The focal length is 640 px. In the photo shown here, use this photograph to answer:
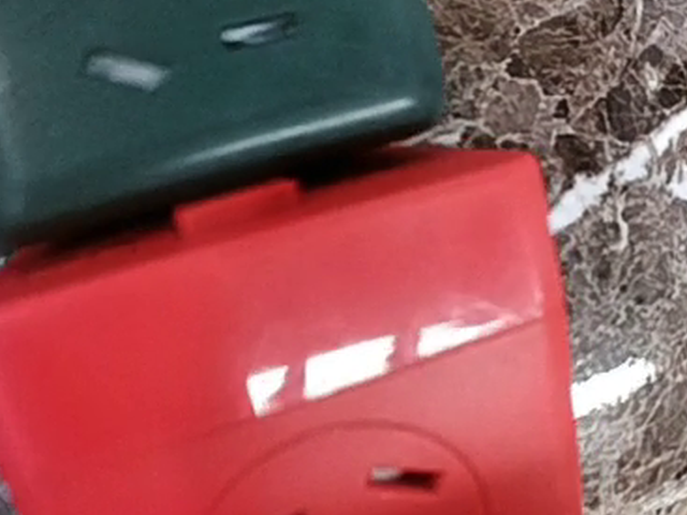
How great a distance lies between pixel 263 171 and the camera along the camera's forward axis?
0.203 feet

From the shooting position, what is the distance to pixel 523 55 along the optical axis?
0.429 ft

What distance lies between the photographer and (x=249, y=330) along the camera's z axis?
53 mm

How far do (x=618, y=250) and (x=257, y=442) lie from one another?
4.35 inches

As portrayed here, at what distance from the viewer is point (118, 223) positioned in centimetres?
6.1

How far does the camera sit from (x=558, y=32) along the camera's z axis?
0.133m

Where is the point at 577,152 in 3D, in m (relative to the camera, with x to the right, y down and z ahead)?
(0.052, -0.023, 0.134)

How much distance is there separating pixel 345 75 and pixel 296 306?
24mm

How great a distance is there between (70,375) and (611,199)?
123mm

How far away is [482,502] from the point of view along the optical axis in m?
0.062

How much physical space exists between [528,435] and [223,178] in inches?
1.56

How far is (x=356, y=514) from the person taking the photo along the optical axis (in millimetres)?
58

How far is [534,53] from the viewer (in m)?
0.131

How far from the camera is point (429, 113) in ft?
0.215

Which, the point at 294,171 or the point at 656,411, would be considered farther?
the point at 656,411

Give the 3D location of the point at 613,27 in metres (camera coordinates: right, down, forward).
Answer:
(0.064, -0.054, 0.136)

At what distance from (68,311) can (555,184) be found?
0.110m

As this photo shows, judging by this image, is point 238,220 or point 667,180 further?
point 667,180

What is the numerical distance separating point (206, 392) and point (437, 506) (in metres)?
0.026

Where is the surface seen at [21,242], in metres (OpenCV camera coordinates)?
(-0.032, -0.001, 0.058)
